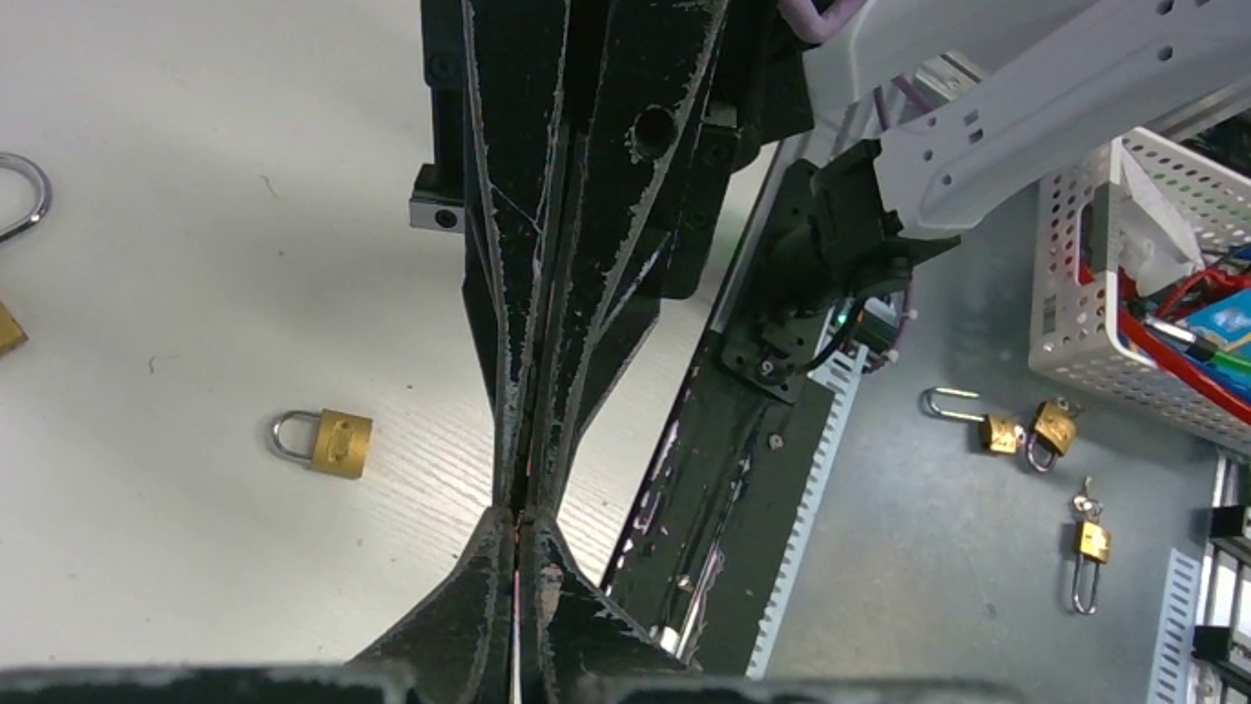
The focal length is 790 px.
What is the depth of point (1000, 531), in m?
0.622
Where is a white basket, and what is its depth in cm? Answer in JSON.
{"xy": [1239, 212], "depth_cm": 69.5}
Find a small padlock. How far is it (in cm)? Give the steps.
Location: (341, 444)
Opposite edges: (270, 429), (367, 450)
Size in the image = √((367 - 270)² + (450 - 429)²) = 99 px
Physical size ≈ 5.9 cm
Depth = focal length · physical size / size in the image = 790 · 5.9 / 99 = 47.1 cm
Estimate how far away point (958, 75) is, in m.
0.714
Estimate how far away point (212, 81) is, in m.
0.506
